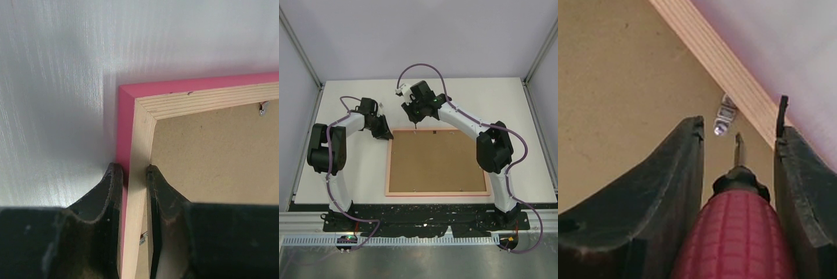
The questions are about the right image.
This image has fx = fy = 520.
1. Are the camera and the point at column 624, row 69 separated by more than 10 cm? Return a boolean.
True
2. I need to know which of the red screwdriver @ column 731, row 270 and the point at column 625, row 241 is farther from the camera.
The red screwdriver @ column 731, row 270
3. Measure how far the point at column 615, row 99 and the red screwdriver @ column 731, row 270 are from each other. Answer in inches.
Around 6.4 in
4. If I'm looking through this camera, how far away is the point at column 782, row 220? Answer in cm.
Around 11.4 cm
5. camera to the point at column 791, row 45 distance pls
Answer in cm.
Around 24.0 cm
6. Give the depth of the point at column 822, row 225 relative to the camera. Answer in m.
Around 0.076 m
